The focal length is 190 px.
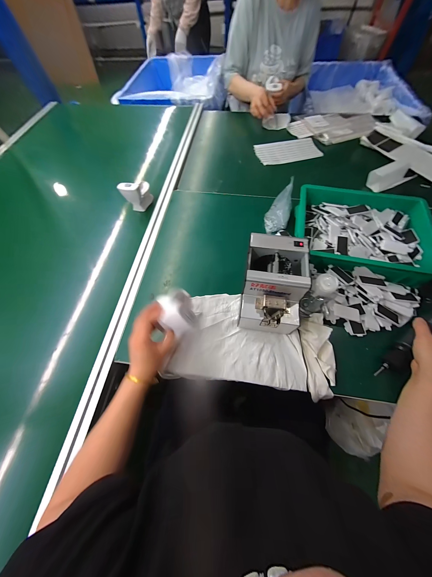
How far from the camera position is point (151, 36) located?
5.041 feet

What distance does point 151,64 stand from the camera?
4.170ft

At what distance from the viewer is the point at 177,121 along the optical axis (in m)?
2.14

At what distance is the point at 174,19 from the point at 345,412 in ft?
8.51

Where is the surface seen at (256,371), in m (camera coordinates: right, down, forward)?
(0.090, 0.187, 0.433)

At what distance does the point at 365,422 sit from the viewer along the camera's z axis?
2.366 feet

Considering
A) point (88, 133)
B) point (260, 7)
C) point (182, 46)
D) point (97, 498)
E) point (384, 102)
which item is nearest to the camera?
point (97, 498)

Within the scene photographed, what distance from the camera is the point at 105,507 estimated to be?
21.0 centimetres

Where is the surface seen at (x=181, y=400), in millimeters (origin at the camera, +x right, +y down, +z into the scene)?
(-112, 358, 614)

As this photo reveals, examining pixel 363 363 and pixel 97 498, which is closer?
pixel 97 498

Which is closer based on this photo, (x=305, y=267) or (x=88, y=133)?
(x=305, y=267)

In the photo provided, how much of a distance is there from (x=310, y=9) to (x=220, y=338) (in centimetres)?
134.5

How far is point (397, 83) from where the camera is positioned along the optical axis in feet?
3.34

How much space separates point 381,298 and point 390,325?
6.7 cm

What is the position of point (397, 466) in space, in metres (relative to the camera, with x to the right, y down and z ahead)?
(0.319, 0.313, 0.339)

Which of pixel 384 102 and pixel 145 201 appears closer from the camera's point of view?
pixel 145 201

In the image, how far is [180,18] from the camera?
1.30 m

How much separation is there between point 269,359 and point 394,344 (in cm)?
28.1

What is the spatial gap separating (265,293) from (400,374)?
1.048 feet

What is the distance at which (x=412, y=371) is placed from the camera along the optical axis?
15.42 inches

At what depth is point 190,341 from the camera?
0.47 m

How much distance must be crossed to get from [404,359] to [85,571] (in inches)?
22.00

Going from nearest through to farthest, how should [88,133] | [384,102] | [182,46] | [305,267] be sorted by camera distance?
[305,267], [384,102], [182,46], [88,133]
